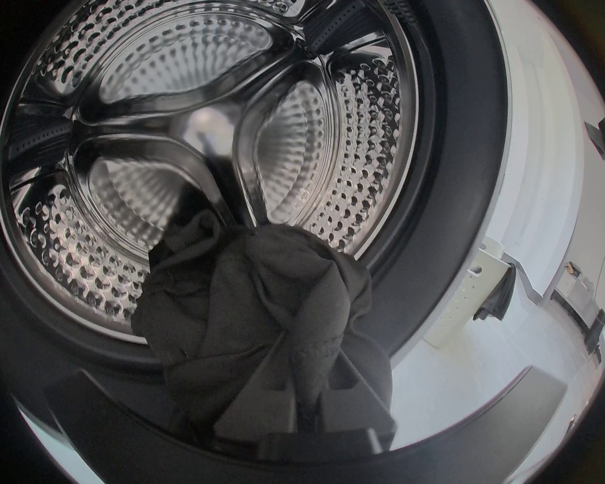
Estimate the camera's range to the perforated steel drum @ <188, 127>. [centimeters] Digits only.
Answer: 16.1
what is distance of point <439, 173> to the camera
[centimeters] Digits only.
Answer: 9.9
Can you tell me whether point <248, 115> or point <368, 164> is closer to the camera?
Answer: point <248, 115>
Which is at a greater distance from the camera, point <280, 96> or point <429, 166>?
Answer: point <280, 96>
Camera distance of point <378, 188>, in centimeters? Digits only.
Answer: 24.3
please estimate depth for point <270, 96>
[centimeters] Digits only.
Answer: 20.0
